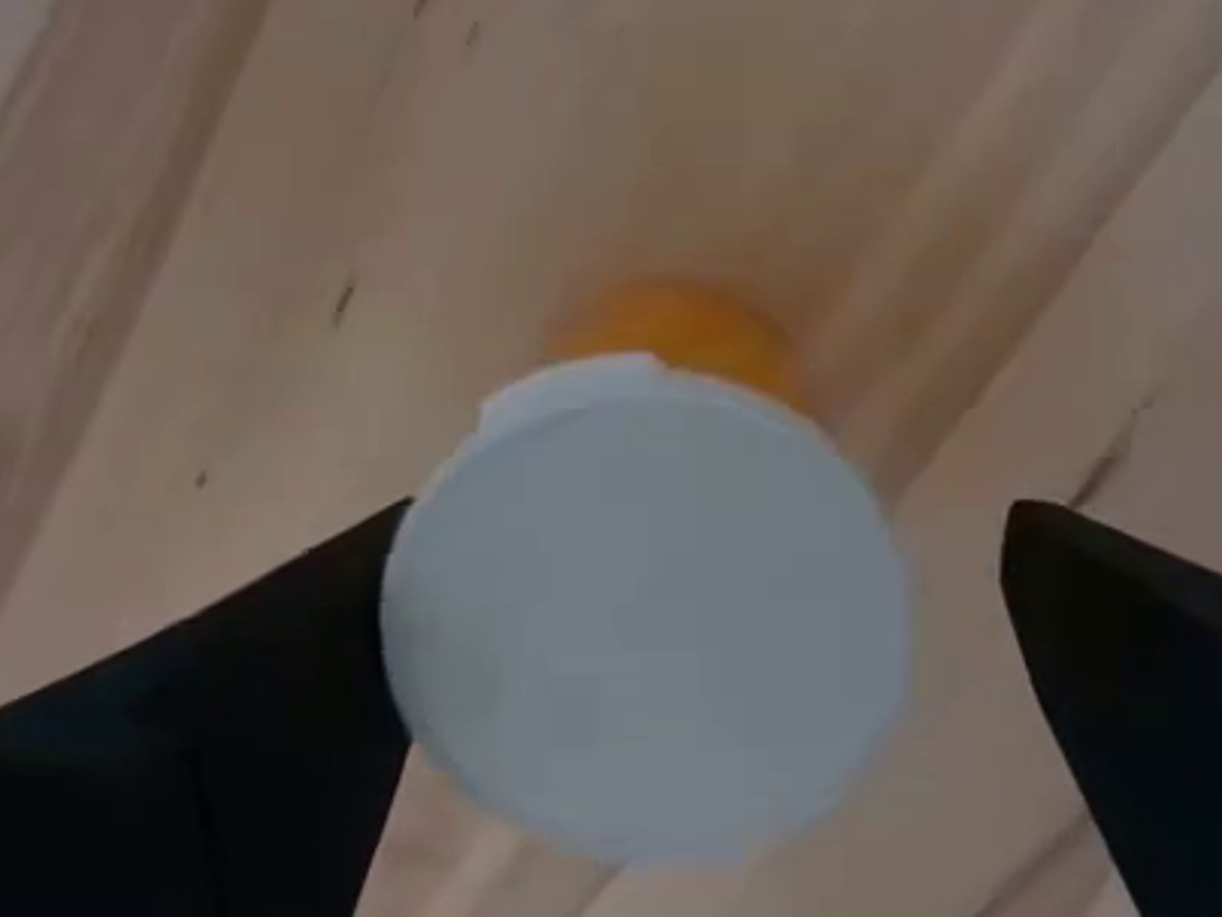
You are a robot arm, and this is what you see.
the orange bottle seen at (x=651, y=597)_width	4.3 centimeters
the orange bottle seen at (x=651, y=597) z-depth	7.9 centimeters
